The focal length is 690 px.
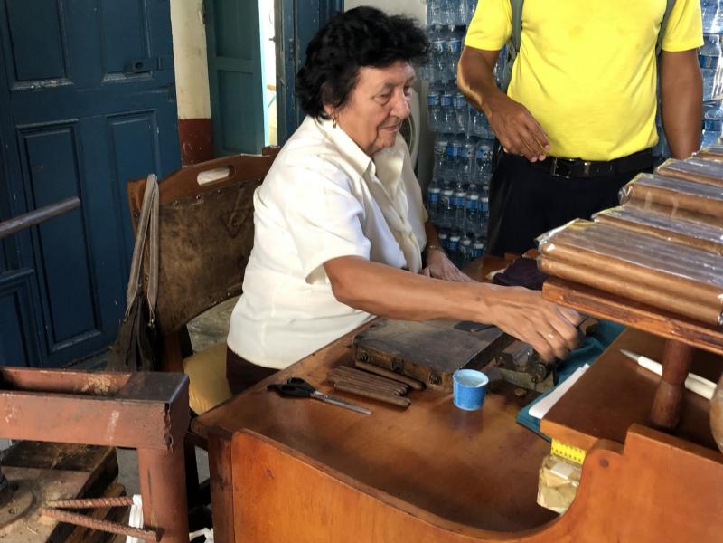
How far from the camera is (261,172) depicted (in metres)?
1.88

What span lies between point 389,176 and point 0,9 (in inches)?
65.1

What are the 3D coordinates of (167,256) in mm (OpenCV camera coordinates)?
(-462, -36, 1655)

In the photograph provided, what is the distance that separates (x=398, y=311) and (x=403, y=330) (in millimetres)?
49

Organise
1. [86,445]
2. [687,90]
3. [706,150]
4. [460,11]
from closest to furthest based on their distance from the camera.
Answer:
[706,150], [86,445], [687,90], [460,11]

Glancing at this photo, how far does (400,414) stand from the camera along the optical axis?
115 cm

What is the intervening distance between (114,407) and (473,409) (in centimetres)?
62

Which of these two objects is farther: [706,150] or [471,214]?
[471,214]

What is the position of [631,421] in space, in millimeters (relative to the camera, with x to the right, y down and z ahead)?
(301, 167, 776)

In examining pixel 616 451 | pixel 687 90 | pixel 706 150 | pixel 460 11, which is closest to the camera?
pixel 616 451

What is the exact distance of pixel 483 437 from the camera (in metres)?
1.10

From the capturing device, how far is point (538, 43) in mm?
2082

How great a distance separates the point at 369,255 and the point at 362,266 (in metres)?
0.11

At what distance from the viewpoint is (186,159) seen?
630 cm

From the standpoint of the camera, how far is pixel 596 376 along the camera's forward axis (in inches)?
35.2

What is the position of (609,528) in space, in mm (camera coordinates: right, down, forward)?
(252, 261, 705)

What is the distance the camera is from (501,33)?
2.19 m

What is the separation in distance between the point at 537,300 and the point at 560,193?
43.7 inches

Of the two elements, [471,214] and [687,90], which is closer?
[687,90]

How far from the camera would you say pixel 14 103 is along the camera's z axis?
2594mm

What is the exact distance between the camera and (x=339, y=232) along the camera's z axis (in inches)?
54.9

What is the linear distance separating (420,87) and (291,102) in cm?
100

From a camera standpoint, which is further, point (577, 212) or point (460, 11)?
point (460, 11)
